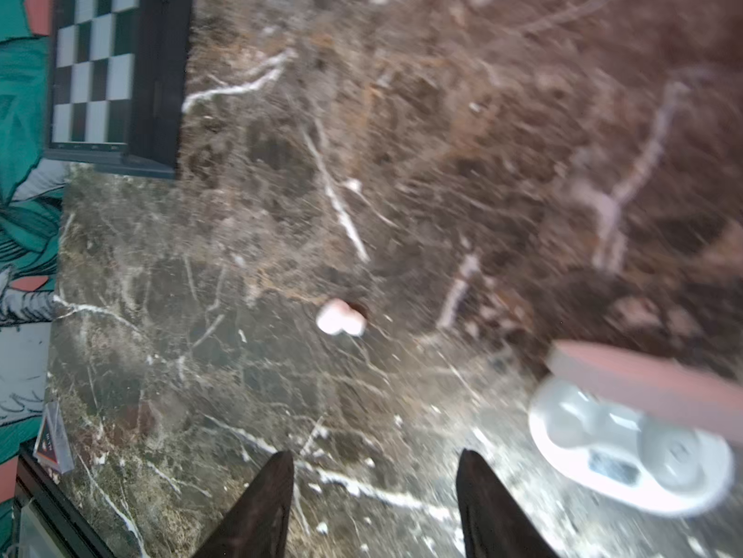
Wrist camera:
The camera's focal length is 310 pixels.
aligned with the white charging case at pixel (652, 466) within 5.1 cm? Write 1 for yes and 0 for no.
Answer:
0
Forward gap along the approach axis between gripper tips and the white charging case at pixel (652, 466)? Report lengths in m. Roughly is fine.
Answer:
I'd say 0.01 m.
